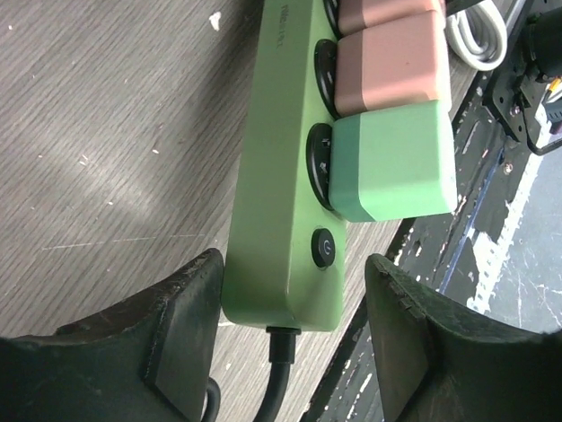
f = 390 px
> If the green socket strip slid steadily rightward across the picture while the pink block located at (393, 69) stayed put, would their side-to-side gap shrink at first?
yes
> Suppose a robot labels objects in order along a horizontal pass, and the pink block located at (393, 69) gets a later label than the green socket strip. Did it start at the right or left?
left
